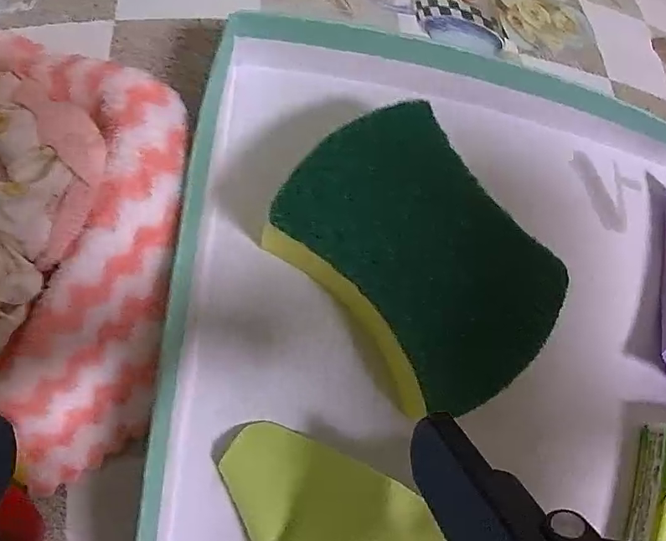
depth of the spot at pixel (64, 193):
5 in.
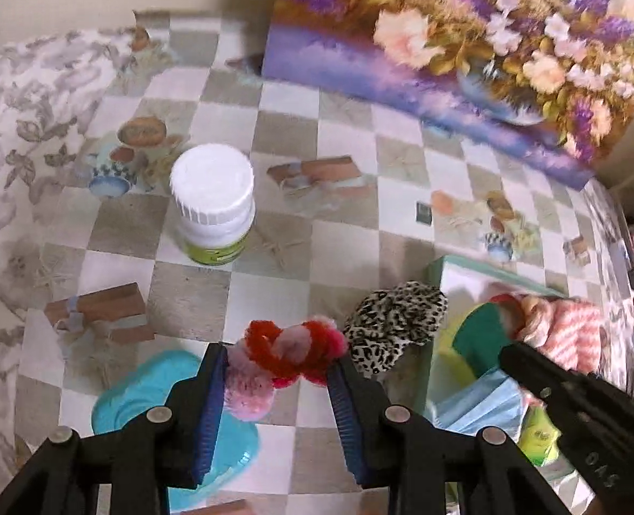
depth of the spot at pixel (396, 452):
3 in.
